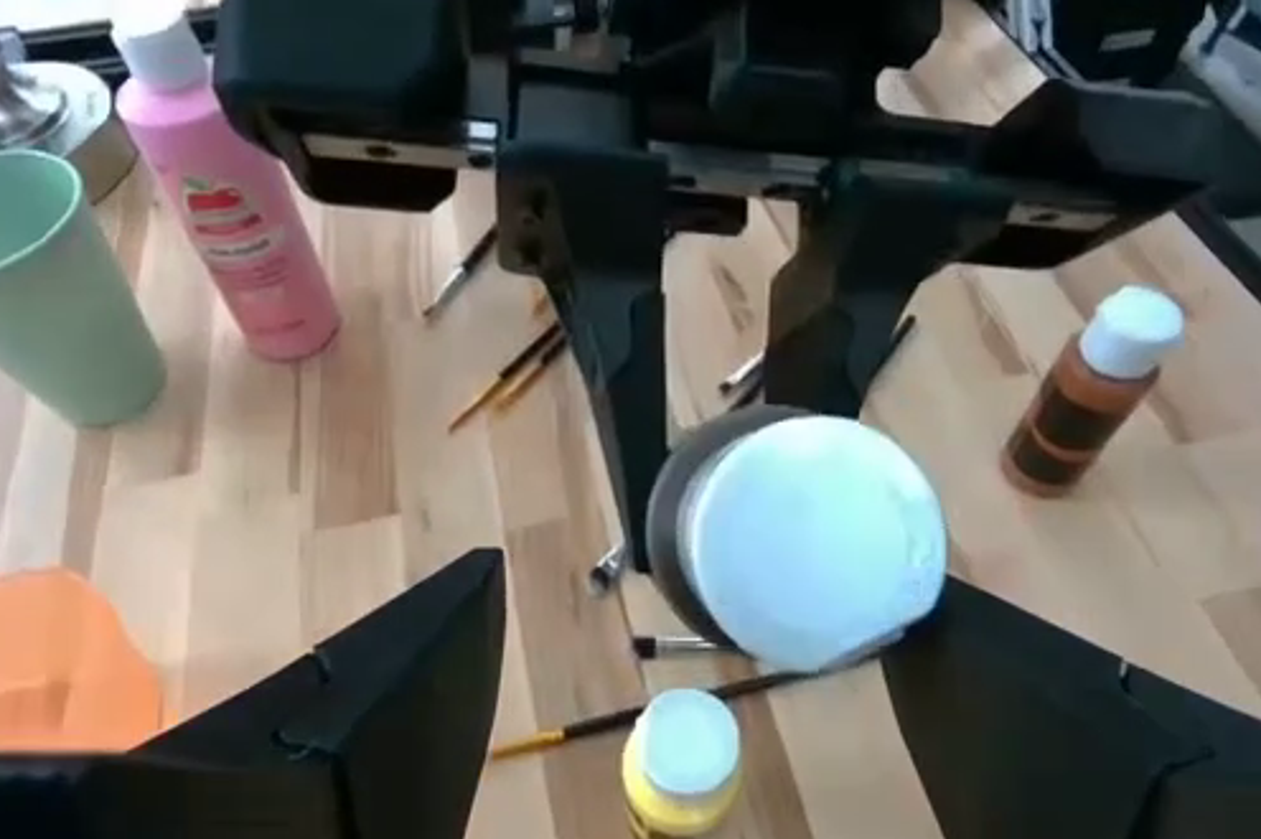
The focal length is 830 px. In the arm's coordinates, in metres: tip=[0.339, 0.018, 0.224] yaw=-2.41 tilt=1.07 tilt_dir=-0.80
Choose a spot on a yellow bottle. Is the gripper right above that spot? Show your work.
Yellow bottle: at (680, 758)
Where the gripper would land: (697, 606)
Gap right in the image ~ -0.003 m
Gap up in the image ~ 0.023 m (measured in the arm's xy plane; from this camera angle, the point appears below the landing spot)
Image right, in the arm's axes = (cos(yaw), sin(yaw)) = (cos(-2.41), sin(-2.41)) = (-0.744, -0.668)
Image up, in the arm's axes = (-sin(yaw), cos(yaw)) = (0.668, -0.744)
Move = gap right * image right + gap up * image up = -0.003 * (-0.744, -0.668) + 0.023 * (0.668, -0.744) = (0.018, -0.015) m
Target = tip + move = (0.339, 0.018) + (0.018, -0.015) = (0.357, 0.003) m
Distance to move = sqrt(0.018**2 + (-0.015)**2) = 0.023 m
Lined up (within 0.02 m)? 0.023 >= 0.02, so no
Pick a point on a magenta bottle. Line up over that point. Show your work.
Magenta bottle: at (222, 184)
Where the gripper would land: (697, 606)
Gap right in the image ~ -0.179 m
Gap up in the image ~ 0.251 m
Image right, in the arm's axes = (cos(yaw), sin(yaw)) = (cos(-2.41), sin(-2.41)) = (-0.744, -0.668)
Image up, in the arm's axes = (-sin(yaw), cos(yaw)) = (0.668, -0.744)
Move = gap right * image right + gap up * image up = -0.179 * (-0.744, -0.668) + 0.251 * (0.668, -0.744) = (0.301, -0.067) m
Target = tip + move = (0.339, 0.018) + (0.301, -0.067) = (0.640, -0.049) m
Distance to move = sqrt(0.301**2 + (-0.067)**2) = 0.308 m
Already lined up (within 0.02 m)? 0.308 >= 0.02, so no
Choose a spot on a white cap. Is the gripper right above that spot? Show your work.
White cap: at (1137, 324)
Where the gripper would land: (697, 606)
Gap right in the image ~ 0.166 m
Gap up in the image ~ 0.170 m
Image right, in the arm's axes = (cos(yaw), sin(yaw)) = (cos(-2.41), sin(-2.41)) = (-0.744, -0.668)
Image up, in the arm's axes = (-sin(yaw), cos(yaw)) = (0.668, -0.744)
Move = gap right * image right + gap up * image up = 0.166 * (-0.744, -0.668) + 0.170 * (0.668, -0.744) = (-0.010, -0.237) m
Target = tip + move = (0.339, 0.018) + (-0.010, -0.237) = (0.329, -0.219) m
Distance to move = sqrt((-0.010)**2 + (-0.237)**2) = 0.237 m
Lined up (within 0.02 m)? 0.237 >= 0.02, so no
